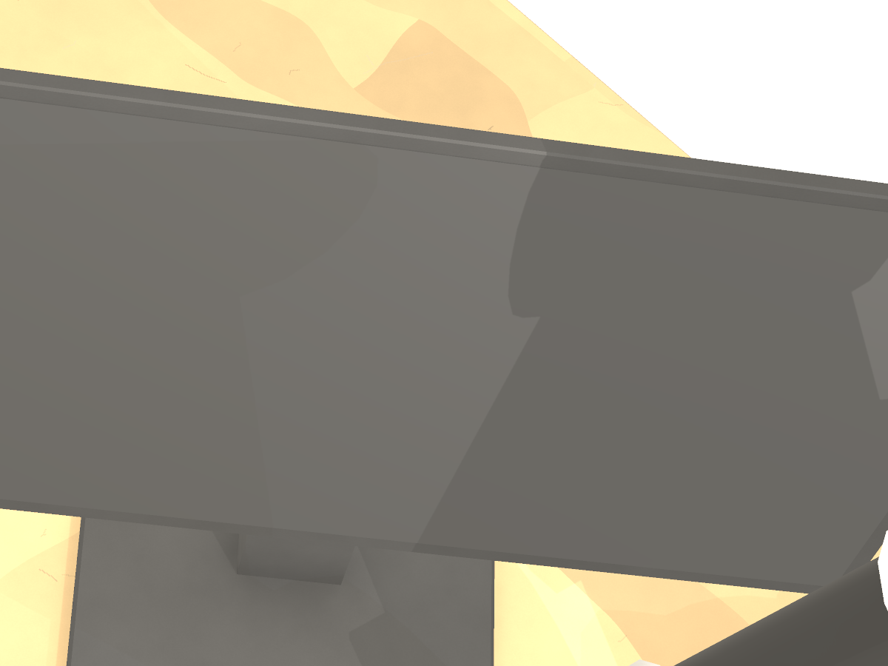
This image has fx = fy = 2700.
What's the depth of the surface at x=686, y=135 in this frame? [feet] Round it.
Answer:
Approx. 9 ft.
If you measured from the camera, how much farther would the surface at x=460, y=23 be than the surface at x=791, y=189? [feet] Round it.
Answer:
Approx. 2 ft.
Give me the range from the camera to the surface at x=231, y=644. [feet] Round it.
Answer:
Approx. 5 ft.
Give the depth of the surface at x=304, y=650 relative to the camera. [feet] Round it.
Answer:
Approx. 5 ft.
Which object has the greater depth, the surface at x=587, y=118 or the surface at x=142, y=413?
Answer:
The surface at x=587, y=118.
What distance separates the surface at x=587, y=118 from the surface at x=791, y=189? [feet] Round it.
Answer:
Approx. 2 ft.
